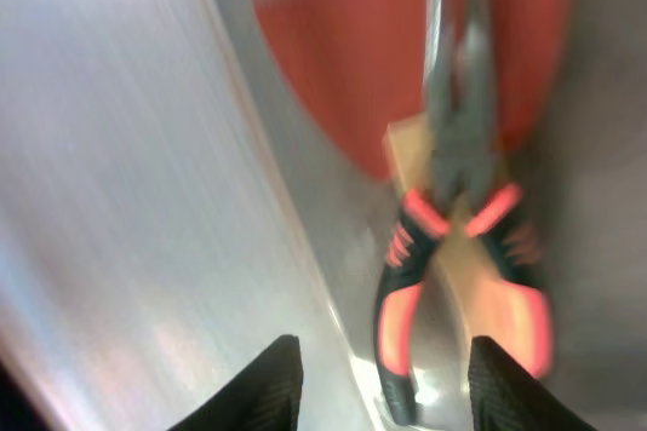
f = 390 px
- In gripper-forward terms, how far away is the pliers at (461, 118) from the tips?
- 0.05 m
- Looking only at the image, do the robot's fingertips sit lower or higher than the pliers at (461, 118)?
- Lower
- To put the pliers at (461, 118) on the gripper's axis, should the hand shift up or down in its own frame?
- Up
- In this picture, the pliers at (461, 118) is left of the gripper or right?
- Right
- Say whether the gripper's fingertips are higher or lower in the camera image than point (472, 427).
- Higher
